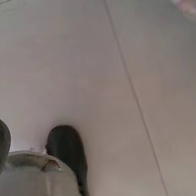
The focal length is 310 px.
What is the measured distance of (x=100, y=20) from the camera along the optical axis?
635 mm

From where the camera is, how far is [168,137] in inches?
24.60

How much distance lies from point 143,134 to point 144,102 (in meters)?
0.067

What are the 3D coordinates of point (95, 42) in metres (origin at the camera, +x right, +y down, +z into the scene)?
(-0.006, -0.114, 0.635)

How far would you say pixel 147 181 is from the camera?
622mm

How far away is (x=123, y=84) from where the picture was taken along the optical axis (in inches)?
24.86

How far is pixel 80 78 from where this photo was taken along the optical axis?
63.5 cm

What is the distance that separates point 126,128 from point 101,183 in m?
0.124

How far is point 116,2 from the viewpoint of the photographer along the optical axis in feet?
2.078

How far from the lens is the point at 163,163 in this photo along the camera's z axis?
2.043 ft

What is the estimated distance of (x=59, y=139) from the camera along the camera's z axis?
0.602 meters

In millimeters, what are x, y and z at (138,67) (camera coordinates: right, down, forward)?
(82, -60, 631)

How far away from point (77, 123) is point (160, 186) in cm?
21.3

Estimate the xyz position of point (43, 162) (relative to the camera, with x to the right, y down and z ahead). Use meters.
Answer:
(-0.051, 0.061, 0.286)

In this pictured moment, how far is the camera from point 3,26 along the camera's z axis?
0.636 metres
